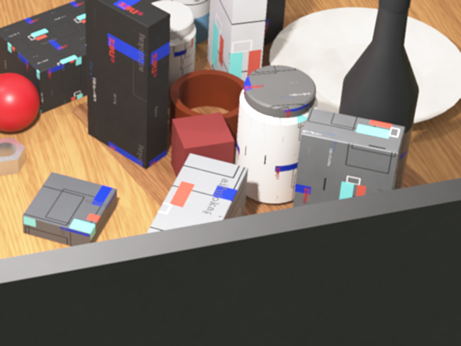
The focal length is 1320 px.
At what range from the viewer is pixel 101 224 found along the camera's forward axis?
1.386 meters

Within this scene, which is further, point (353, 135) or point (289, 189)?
point (289, 189)

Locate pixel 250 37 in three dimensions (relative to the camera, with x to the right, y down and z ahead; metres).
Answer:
(0.023, -0.156, 1.523)

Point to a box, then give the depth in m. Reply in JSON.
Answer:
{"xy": [128, 77], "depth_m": 1.412}

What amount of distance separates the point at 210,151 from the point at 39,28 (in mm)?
292

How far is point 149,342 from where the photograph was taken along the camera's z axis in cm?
85.6

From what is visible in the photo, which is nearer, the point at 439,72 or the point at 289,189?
the point at 289,189

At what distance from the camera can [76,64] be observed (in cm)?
153.0

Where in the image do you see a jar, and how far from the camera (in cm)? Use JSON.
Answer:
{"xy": [273, 130], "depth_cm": 136.8}

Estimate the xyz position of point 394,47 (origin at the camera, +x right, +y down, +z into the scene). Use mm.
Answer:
(156, -119, 1255)

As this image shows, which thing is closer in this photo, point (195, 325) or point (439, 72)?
point (195, 325)

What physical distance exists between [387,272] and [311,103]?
0.509 m

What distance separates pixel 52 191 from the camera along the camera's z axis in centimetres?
140.1

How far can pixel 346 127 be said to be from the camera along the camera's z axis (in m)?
1.259

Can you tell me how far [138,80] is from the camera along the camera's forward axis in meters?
1.403

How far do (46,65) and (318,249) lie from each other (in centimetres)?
73.5

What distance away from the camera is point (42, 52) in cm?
152.9

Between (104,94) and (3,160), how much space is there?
0.431 feet

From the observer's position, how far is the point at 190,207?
1.325 meters
